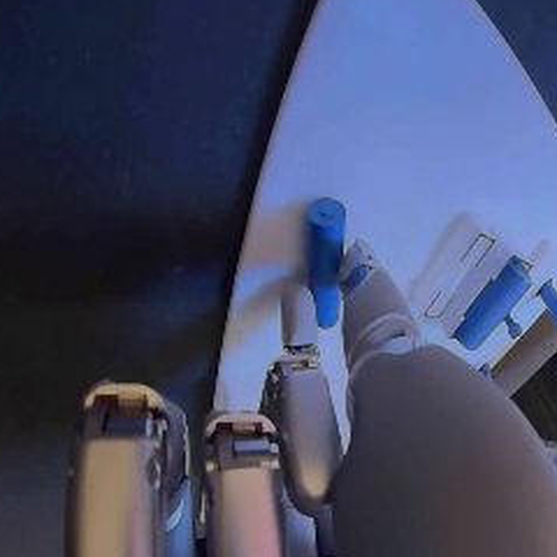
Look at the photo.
Give the depth of point column 548, row 249 relative to the camera. -> 19.8 centimeters from the camera.
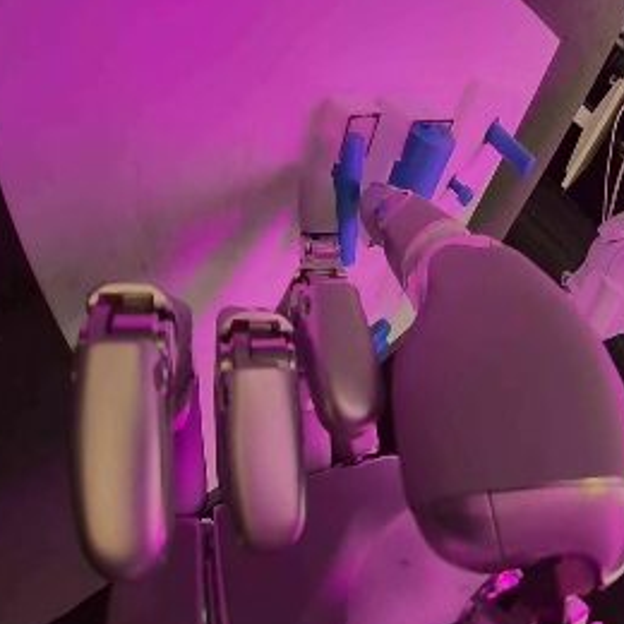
Give the depth of the short block seen at column 426, row 150 relative to the camera. -> 13.4 centimeters from the camera.
